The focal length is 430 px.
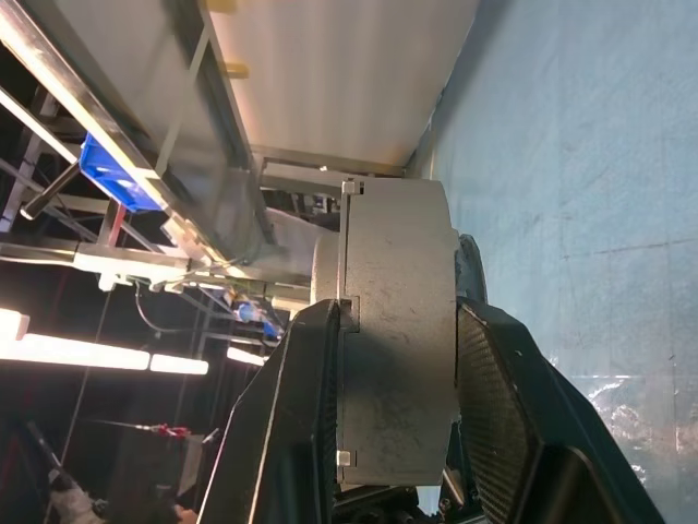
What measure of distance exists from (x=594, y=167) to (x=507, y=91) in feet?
0.682

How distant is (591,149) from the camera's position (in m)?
0.267

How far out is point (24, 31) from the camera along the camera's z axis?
345mm

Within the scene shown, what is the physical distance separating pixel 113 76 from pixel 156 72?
0.101 meters

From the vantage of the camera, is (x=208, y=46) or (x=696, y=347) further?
(x=208, y=46)

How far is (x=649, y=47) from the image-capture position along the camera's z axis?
0.232 metres

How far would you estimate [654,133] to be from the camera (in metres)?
0.214

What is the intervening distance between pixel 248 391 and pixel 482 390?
41 millimetres

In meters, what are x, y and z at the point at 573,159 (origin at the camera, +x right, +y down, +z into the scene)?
(0.155, -0.070, 0.287)

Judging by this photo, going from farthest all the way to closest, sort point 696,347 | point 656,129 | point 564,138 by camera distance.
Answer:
1. point 564,138
2. point 656,129
3. point 696,347

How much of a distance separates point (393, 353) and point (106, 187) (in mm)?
679

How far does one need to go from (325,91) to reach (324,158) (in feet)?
0.752

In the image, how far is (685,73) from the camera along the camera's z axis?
8.02 inches

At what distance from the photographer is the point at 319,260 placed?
0.115 m

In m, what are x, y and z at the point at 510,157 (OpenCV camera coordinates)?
(0.154, -0.097, 0.392)

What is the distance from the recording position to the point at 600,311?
228 millimetres

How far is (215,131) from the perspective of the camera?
0.801 m

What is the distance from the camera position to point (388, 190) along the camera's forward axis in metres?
0.110

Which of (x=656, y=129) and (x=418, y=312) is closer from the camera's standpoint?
(x=418, y=312)

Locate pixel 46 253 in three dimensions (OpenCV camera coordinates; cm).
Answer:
(-61.1, -2.2, 88.4)

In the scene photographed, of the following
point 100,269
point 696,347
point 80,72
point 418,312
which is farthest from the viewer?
point 100,269

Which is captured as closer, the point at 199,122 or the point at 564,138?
the point at 564,138

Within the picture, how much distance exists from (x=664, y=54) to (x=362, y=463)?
25.4 centimetres
